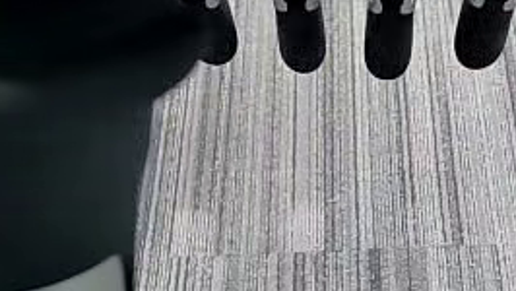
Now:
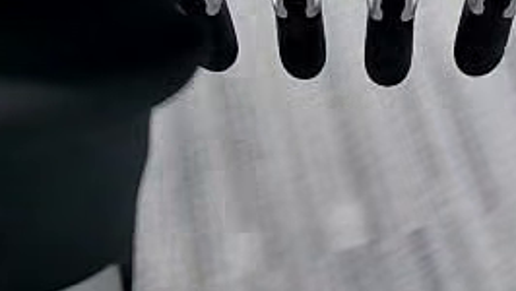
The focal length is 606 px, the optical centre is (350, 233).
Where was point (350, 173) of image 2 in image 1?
[320, 175]
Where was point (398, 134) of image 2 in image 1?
[380, 148]
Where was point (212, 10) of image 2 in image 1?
on the gripper
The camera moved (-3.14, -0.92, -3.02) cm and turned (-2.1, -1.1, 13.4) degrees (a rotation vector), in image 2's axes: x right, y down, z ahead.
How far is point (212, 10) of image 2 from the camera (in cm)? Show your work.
Same point in image 1: it moves with the camera, so can't triangulate
Estimated depth ≈ 13.1 cm
